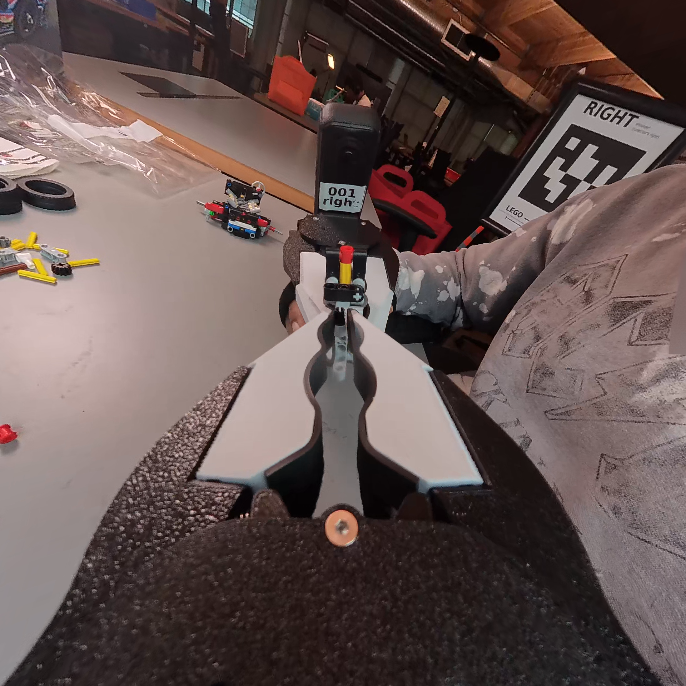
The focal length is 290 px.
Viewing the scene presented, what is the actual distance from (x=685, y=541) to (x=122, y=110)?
2.868ft

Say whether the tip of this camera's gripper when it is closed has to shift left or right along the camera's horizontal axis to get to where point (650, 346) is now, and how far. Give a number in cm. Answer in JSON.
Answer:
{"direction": "right", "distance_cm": 21.4}

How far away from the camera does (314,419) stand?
78 millimetres

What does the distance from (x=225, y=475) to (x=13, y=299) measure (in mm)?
279

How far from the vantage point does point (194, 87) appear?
98.9 centimetres

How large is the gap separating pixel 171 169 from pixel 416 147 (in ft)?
16.747

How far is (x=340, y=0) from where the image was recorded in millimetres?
4219

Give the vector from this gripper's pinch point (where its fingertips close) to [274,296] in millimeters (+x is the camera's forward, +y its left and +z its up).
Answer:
(214, 87, 45)

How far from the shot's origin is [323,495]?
0.695 feet

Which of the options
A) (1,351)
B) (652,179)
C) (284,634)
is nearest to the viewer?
(284,634)

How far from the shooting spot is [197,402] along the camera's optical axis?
0.222m

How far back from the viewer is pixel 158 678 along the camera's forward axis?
0.120 ft

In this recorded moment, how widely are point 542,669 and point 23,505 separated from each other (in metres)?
0.219

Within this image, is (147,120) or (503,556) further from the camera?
(147,120)

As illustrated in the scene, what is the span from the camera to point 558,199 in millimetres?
634

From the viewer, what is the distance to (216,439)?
7.2 centimetres

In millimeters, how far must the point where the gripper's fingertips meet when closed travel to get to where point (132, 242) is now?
308

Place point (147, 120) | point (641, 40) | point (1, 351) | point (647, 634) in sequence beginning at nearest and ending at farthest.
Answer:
1. point (647, 634)
2. point (1, 351)
3. point (147, 120)
4. point (641, 40)

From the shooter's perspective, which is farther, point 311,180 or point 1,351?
point 311,180

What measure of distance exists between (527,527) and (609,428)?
0.209 metres

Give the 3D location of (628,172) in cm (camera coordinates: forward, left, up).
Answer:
(55.5, -55.1, 32.9)

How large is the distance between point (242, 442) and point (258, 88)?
173.17 inches

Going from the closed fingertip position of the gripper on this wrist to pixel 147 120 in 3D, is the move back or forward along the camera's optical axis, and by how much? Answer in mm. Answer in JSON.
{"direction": "forward", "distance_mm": 394}

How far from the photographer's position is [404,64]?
4713 mm

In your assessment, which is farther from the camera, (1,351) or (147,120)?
(147,120)

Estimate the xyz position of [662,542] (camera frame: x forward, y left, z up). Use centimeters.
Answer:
(16.4, -18.1, -11.3)

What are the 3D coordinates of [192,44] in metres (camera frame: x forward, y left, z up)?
(3.228, 1.685, 3.352)
